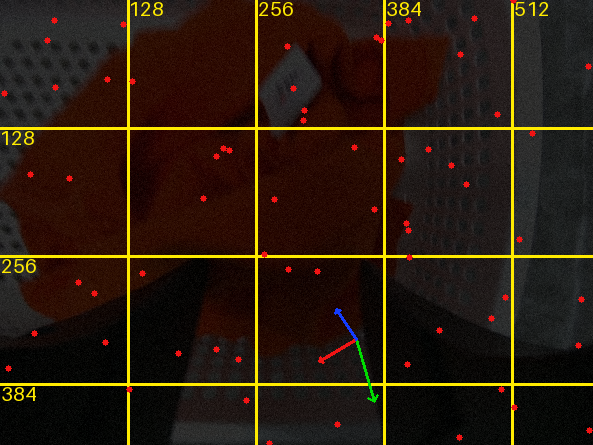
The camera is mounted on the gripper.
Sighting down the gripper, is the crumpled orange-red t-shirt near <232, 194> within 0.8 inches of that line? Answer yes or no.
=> No.
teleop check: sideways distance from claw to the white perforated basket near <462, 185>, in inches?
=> right 3.7
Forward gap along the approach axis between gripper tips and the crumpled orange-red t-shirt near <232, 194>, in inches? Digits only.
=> 0.6
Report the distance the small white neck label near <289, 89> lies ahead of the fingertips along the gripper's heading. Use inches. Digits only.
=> 2.0
